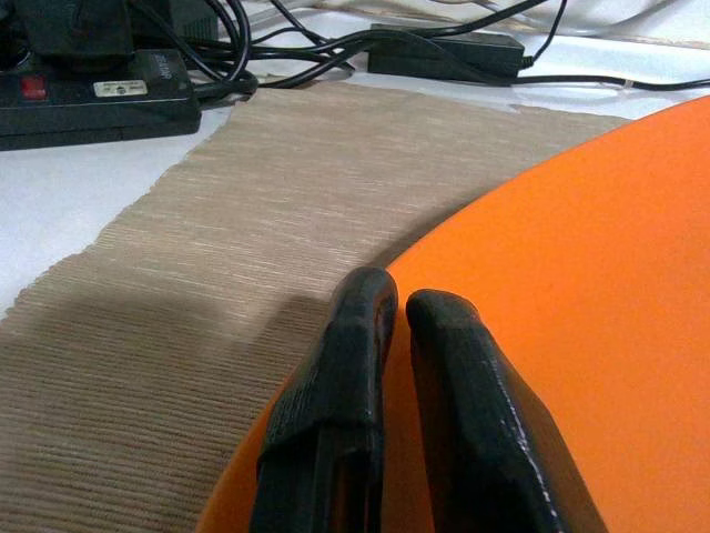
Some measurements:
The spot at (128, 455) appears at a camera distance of 4.1 in.
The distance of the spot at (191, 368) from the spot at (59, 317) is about 1.9 in.
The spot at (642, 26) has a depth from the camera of 15.9 in.
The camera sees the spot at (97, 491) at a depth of 3.8 in.
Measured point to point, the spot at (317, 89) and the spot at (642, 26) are 12.3 in apart.
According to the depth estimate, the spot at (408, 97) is 12.5 in from the camera.
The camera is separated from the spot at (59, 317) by 5.4 in.
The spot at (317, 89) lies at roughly 12.4 in from the camera.
